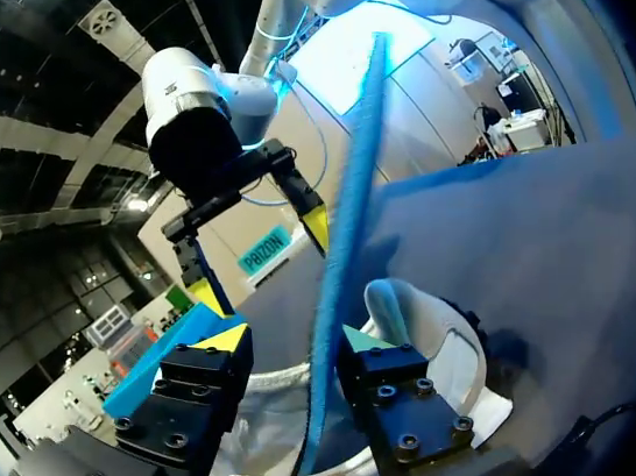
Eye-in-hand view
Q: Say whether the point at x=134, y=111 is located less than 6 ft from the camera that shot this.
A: no
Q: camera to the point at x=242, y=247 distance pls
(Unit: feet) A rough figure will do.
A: 8 ft
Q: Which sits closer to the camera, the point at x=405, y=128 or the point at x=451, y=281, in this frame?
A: the point at x=451, y=281
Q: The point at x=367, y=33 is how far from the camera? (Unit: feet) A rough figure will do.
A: 4 ft
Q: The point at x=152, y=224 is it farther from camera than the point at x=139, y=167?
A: no
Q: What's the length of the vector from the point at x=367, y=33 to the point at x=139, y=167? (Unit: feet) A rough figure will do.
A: 25 ft
